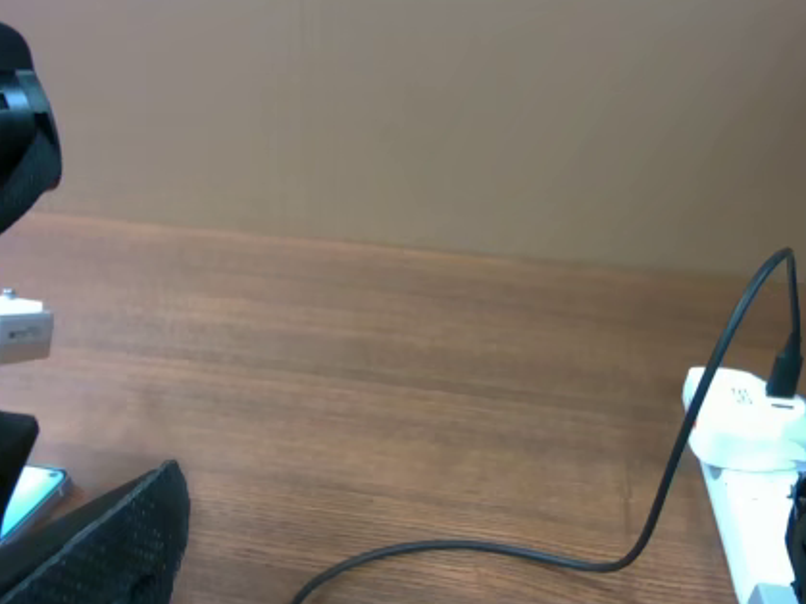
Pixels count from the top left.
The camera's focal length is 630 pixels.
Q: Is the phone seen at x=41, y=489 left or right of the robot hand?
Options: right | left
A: left
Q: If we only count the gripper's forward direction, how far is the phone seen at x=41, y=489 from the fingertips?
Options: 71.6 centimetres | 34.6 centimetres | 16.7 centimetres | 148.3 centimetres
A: 16.7 centimetres
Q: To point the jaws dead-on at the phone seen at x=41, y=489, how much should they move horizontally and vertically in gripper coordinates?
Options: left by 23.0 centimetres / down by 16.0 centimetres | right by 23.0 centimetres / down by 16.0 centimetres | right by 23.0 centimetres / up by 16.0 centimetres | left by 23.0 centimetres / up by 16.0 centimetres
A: left by 23.0 centimetres / down by 16.0 centimetres
